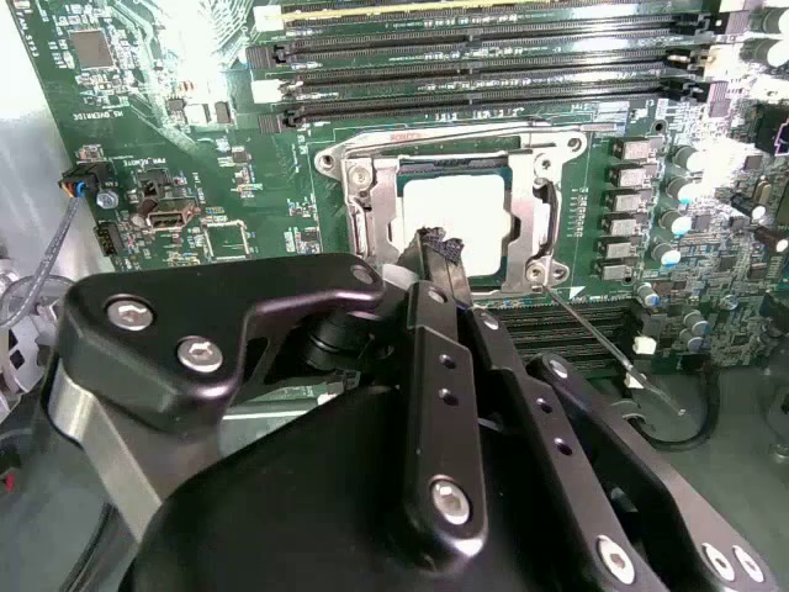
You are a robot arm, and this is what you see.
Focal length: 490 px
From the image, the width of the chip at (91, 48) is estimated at 1 cm.
